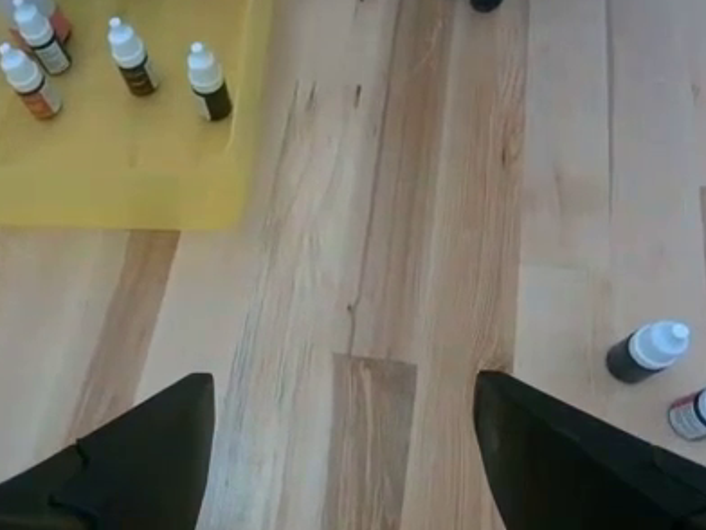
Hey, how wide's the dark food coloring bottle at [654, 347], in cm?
1.8 centimeters
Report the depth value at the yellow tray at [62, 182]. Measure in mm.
272 millimeters
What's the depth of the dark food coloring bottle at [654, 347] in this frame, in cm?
23.1 centimeters
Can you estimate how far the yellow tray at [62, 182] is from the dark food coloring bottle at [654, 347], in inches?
10.5 inches
